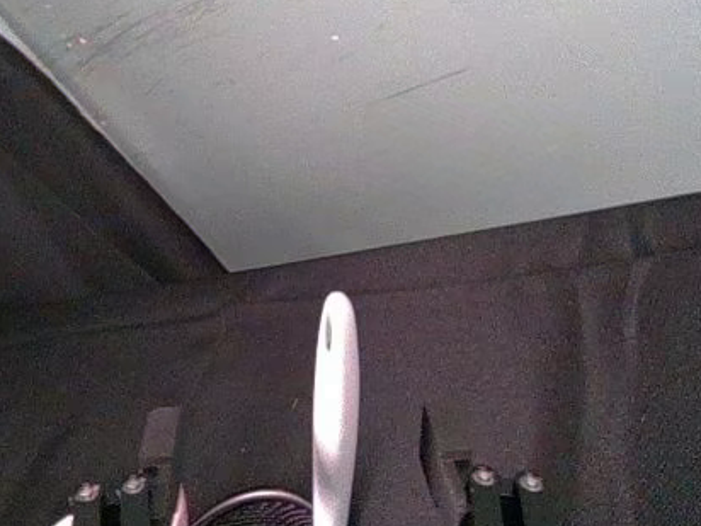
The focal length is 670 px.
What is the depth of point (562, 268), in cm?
35.7
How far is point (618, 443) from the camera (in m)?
0.28
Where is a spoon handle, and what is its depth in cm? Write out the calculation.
Pixel: (334, 400)
Endpoints: (312, 428), (358, 428)
Size in the image = 358 − 312 = 46 px
True size ≈ 1.2 cm
Distance = focal length × true size ÷ size in the image = 670 × 1.2 ÷ 46 = 17.5 cm
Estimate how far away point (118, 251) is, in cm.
104.0
